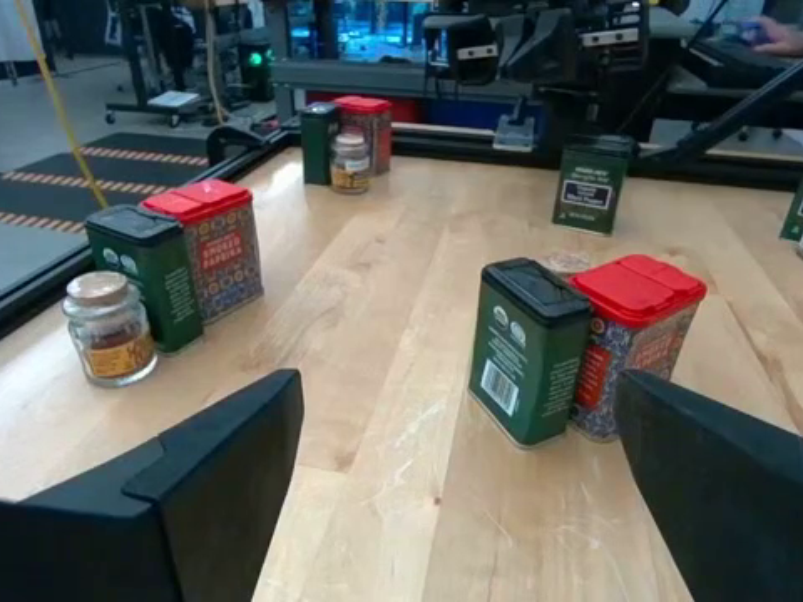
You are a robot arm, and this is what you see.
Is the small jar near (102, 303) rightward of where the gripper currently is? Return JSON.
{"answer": false}
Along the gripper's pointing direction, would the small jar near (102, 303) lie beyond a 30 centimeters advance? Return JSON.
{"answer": false}
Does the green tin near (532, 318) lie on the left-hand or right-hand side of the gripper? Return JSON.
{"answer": "right"}
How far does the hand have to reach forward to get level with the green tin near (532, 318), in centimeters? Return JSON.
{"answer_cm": 13.7}
